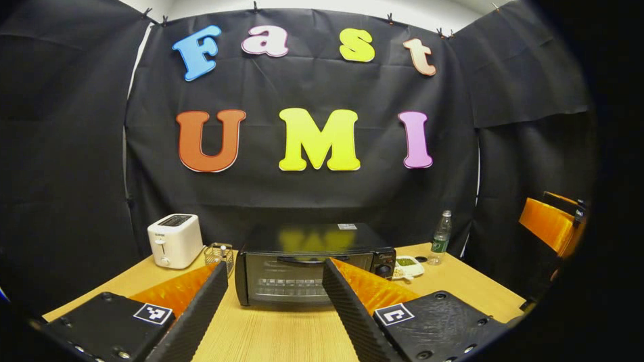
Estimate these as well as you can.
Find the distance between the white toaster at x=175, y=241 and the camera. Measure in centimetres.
46.9
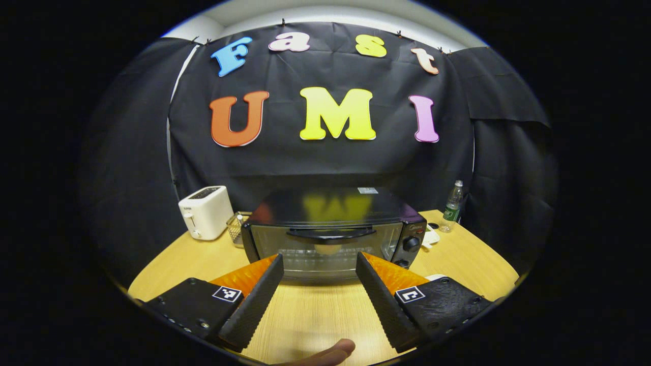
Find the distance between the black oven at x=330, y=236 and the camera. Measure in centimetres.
21.4
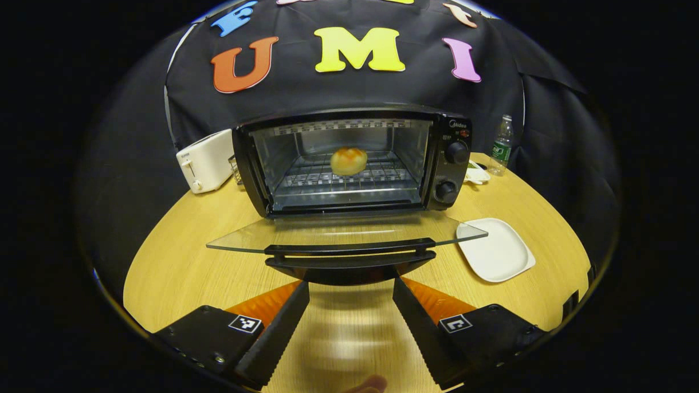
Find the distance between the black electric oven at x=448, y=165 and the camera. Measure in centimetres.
22.0
